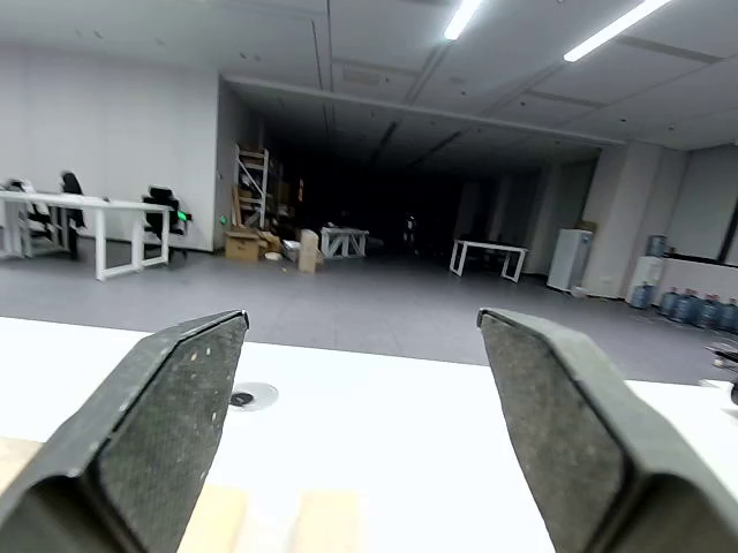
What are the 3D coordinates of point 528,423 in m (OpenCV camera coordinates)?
(0.035, 0.027, 0.075)

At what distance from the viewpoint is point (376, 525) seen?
22.4cm

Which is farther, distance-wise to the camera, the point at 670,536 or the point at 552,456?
the point at 552,456

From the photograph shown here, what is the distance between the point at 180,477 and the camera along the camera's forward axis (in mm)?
69

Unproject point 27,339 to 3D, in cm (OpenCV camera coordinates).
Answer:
(-38.5, 4.7, 39.5)

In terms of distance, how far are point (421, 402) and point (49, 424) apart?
1.067ft

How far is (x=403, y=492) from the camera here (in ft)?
0.84

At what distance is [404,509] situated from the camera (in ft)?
0.79

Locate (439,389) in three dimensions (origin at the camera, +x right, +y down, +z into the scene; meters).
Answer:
(0.088, 0.109, 0.414)

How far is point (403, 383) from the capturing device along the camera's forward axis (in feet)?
1.37

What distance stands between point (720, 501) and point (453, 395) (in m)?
0.38

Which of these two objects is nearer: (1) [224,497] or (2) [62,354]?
(1) [224,497]

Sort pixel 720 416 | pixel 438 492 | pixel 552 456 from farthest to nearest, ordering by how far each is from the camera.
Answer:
pixel 720 416, pixel 438 492, pixel 552 456

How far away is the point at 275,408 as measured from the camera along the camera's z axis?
0.33 metres

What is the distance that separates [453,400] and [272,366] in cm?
21.2

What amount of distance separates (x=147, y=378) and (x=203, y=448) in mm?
27

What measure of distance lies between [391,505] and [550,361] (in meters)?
0.22

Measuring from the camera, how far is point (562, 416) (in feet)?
0.21

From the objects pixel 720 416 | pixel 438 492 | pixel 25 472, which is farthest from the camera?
pixel 720 416

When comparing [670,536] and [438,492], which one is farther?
[438,492]

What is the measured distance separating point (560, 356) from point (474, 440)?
297mm

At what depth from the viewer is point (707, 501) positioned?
0.136 feet

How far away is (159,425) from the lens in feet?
0.21
